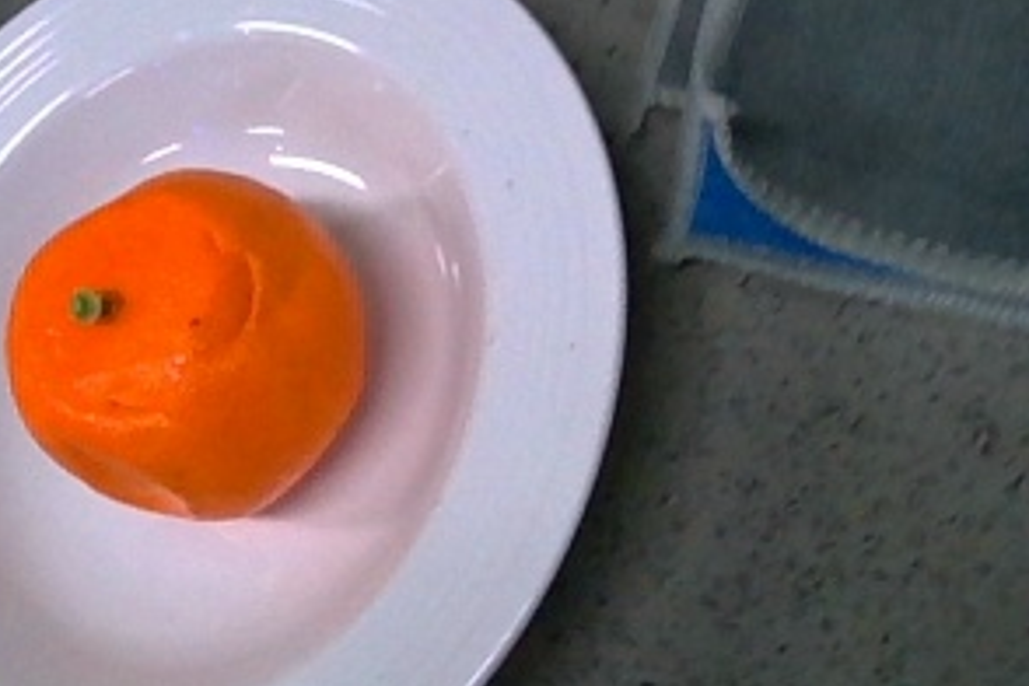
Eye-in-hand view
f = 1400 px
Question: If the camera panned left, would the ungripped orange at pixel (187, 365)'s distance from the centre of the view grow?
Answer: no

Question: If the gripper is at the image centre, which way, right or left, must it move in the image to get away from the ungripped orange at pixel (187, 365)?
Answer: right

